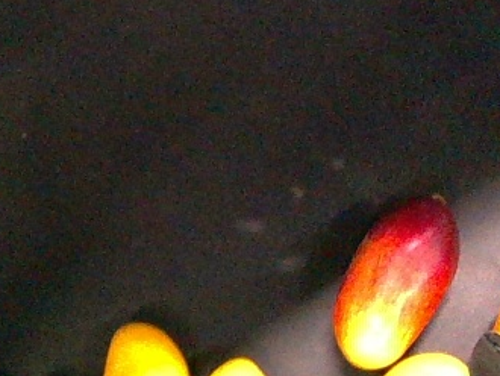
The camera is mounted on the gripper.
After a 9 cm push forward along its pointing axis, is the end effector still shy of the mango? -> Yes.
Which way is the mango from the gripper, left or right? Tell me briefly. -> Right for the mango.
